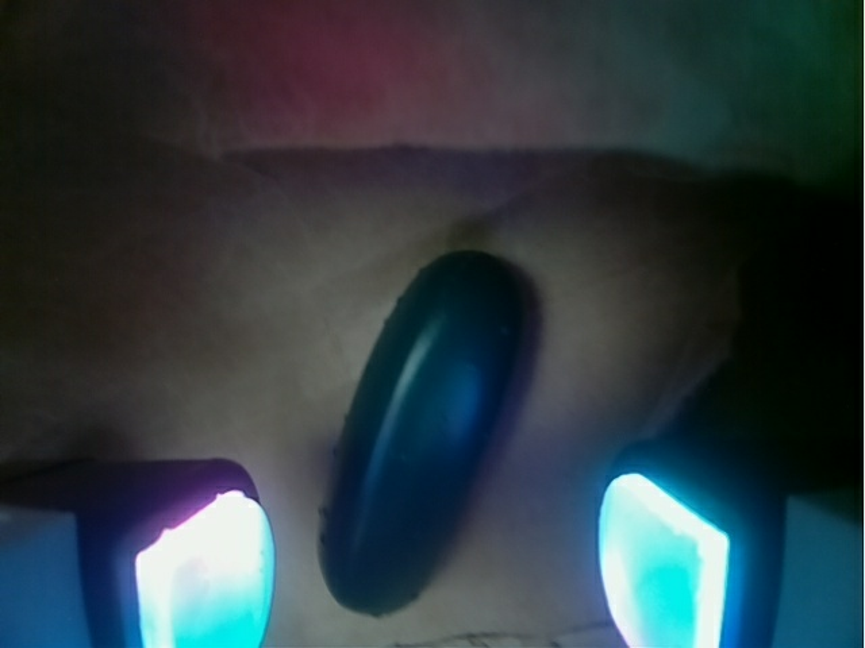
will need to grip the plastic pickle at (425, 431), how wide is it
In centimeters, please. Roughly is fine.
2 centimeters

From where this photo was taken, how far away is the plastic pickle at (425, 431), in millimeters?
67 millimeters

